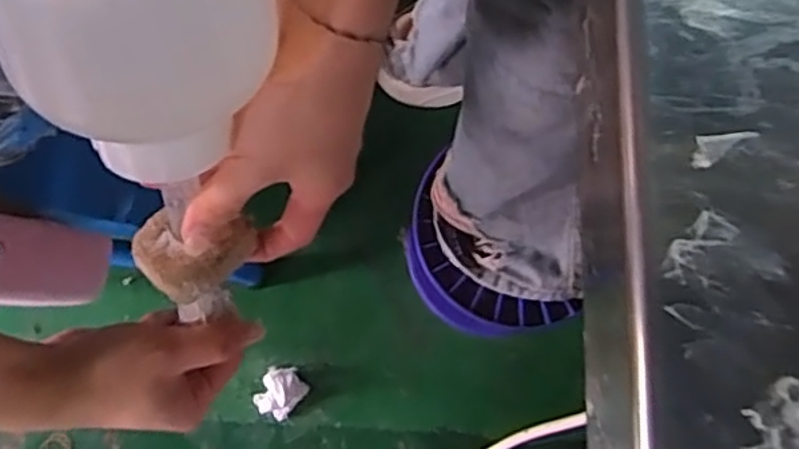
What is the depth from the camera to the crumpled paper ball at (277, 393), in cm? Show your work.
Opposite edges: (297, 368), (259, 412)
True size across the line of sight ≈ 6.4 cm
Size in pixels = √((297 - 259)² + (412 - 368)²) = 58 px
Focal length ≈ 770 px
Depth = focal length × true size / size in pixels = 770 × 6.4 / 58 = 85.0 cm
